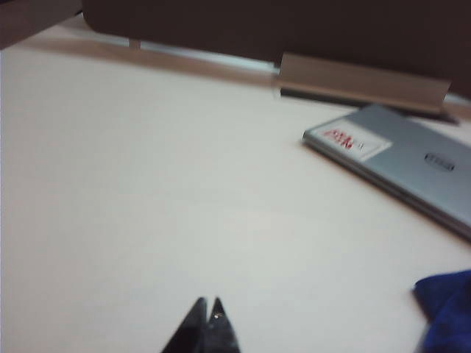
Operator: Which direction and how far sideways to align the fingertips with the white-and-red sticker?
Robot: I'd say 16.4 cm to the right.
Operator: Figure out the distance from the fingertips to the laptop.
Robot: It measures 44.9 cm.
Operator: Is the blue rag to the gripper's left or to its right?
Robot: Right for the blue rag.
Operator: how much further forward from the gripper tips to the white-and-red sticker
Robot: About 39.8 cm along the axis.
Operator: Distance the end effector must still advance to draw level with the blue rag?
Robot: Roughly 14.0 cm.
